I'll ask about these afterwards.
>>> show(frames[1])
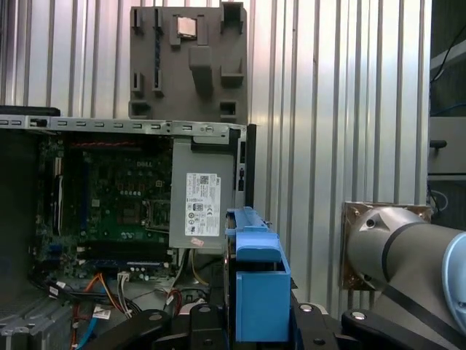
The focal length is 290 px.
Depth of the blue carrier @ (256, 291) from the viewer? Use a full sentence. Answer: The range from the camera to the blue carrier @ (256, 291) is 10.8 cm.
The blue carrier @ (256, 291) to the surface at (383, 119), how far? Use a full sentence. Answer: The straight-line distance between the blue carrier @ (256, 291) and the surface at (383, 119) is 52.9 cm.
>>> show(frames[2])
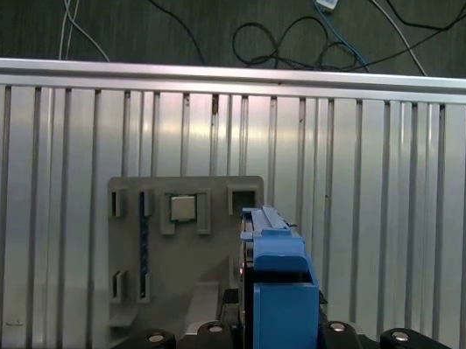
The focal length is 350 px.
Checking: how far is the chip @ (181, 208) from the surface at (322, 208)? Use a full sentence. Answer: The direct distance between the chip @ (181, 208) and the surface at (322, 208) works out to 19.2 cm.
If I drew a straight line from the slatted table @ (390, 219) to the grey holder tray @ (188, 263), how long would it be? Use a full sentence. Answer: The distance from the slatted table @ (390, 219) to the grey holder tray @ (188, 263) is 28.4 cm.
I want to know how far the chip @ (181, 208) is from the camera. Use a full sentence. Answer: The camera is separated from the chip @ (181, 208) by 46.0 cm.
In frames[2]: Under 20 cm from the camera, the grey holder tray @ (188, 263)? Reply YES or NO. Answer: NO
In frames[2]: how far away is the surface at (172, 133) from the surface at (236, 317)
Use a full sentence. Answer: The Euclidean distance from the surface at (236, 317) to the surface at (172, 133) measures 37.6 cm.
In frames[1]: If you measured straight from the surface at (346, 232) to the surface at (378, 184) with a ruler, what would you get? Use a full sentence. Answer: Going straight from the surface at (346, 232) to the surface at (378, 184) covers 10.7 cm.
